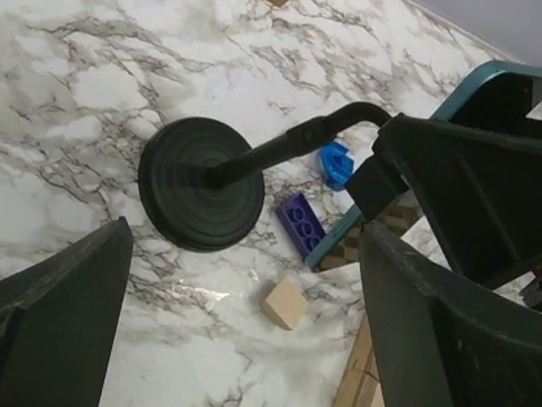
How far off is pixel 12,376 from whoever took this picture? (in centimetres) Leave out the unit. 7.9
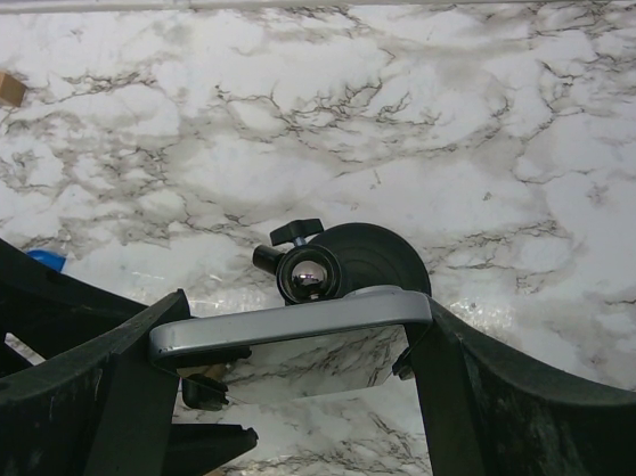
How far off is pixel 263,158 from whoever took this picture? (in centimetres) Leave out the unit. 38.7
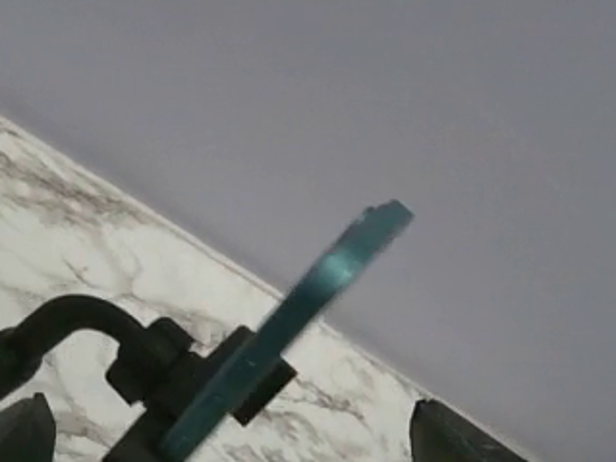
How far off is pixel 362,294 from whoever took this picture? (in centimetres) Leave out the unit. 70.0
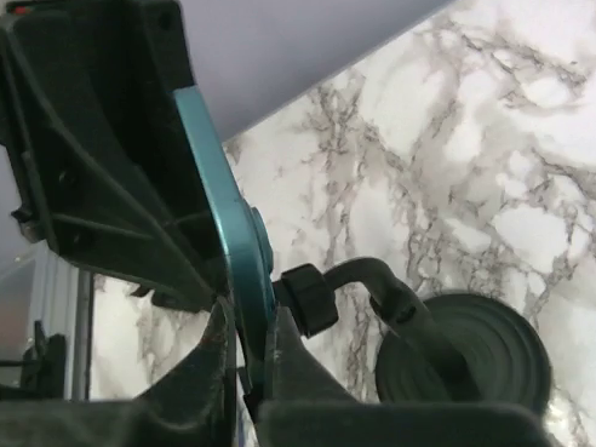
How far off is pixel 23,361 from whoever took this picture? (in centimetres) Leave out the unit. 51.7
